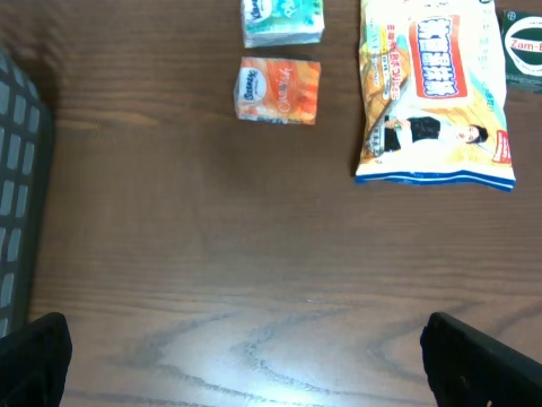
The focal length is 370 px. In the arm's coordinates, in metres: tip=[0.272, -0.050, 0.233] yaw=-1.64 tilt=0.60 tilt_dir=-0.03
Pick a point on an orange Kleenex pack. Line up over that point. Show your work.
Orange Kleenex pack: pixel (278, 83)
Where the gripper would land: (248, 279)
Offset right in the picture ≈ 0.026 m
Offset up in the picture ≈ 0.173 m
Picture right, in the arm's axes = (cos(yaw), sin(yaw)) = (cos(-1.64), sin(-1.64)) = (-0.069, -0.998)
Picture up, in the arm's axes = (-sin(yaw), cos(yaw)) = (0.998, -0.069)
Move = offset right × picture right + offset up × picture up = 0.026 × (-0.069, -0.998) + 0.173 × (0.998, -0.069) = (0.171, -0.038) m
Target = tip + move = (0.272, -0.050) + (0.171, -0.038) = (0.443, -0.088) m
Distance to move = √(0.171² + (-0.038)²) = 0.175 m
Lined up to begin with (within 0.02 m)? 0.175 ≥ 0.02, so no
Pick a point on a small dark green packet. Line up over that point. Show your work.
Small dark green packet: pixel (536, 34)
Where the gripper would land: (248, 279)
Offset right in the picture ≈ 0.256 m
Offset up in the picture ≈ 0.218 m
Picture right, in the arm's axes = (cos(yaw), sin(yaw)) = (cos(-1.64), sin(-1.64)) = (-0.069, -0.998)
Picture up, in the arm's axes = (-sin(yaw), cos(yaw)) = (0.998, -0.069)
Move = offset right × picture right + offset up × picture up = 0.256 × (-0.069, -0.998) + 0.218 × (0.998, -0.069) = (0.200, -0.271) m
Target = tip + move = (0.272, -0.050) + (0.200, -0.271) = (0.472, -0.321) m
Distance to move = √(0.200² + (-0.271)²) = 0.337 m
Lined up to begin with (within 0.02 m)? 0.337 ≥ 0.02, so no
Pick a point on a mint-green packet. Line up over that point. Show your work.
Mint-green packet: pixel (280, 22)
Where the gripper would land: (248, 279)
Offset right in the picture ≈ 0.028 m
Offset up in the picture ≈ 0.230 m
Picture right, in the arm's axes = (cos(yaw), sin(yaw)) = (cos(-1.64), sin(-1.64)) = (-0.069, -0.998)
Picture up, in the arm's axes = (-sin(yaw), cos(yaw)) = (0.998, -0.069)
Move = offset right × picture right + offset up × picture up = 0.028 × (-0.069, -0.998) + 0.230 × (0.998, -0.069) = (0.228, -0.044) m
Target = tip + move = (0.272, -0.050) + (0.228, -0.044) = (0.500, -0.094) m
Distance to move = √(0.228² + (-0.044)²) = 0.232 m
Lined up to begin with (within 0.02 m)? 0.232 ≥ 0.02, so no
